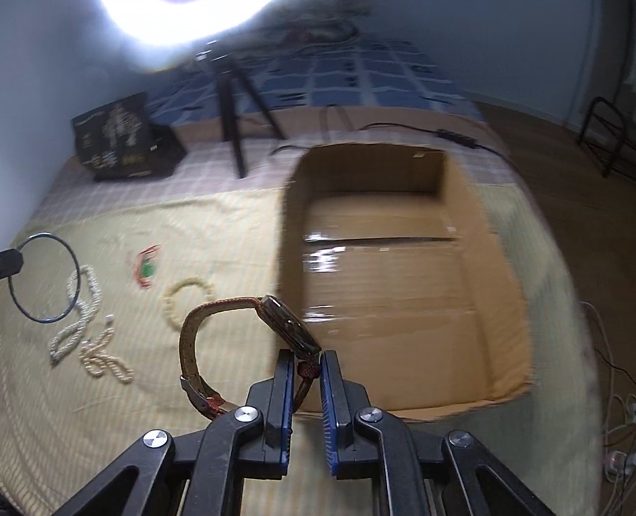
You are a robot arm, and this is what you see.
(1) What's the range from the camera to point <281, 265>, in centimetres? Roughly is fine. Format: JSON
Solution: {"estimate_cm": 22}
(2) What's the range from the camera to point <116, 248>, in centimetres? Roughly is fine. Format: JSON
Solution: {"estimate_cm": 33}
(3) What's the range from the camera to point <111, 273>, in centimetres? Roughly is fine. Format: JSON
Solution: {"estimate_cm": 30}
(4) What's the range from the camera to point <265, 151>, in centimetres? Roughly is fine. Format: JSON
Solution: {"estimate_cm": 43}
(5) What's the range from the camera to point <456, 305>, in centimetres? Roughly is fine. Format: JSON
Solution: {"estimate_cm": 24}
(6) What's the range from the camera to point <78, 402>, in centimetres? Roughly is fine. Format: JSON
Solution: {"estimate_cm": 20}
